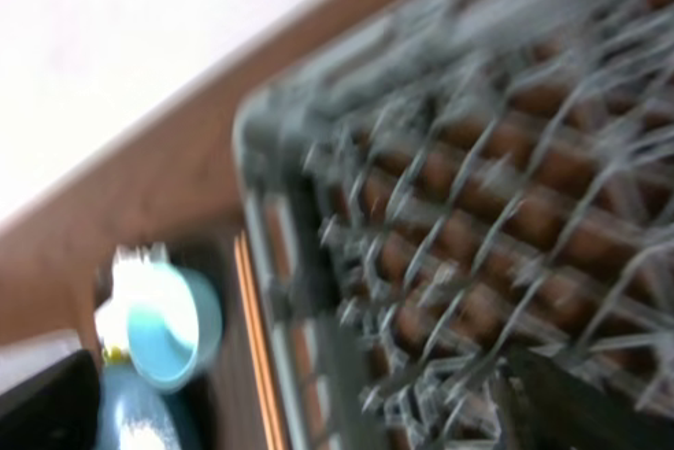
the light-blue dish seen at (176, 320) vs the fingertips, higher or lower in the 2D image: Higher.
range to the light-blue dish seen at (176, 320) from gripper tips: 0.433 metres.
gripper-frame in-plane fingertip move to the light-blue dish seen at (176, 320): Left: 0.133 metres, then down: 0.237 metres.
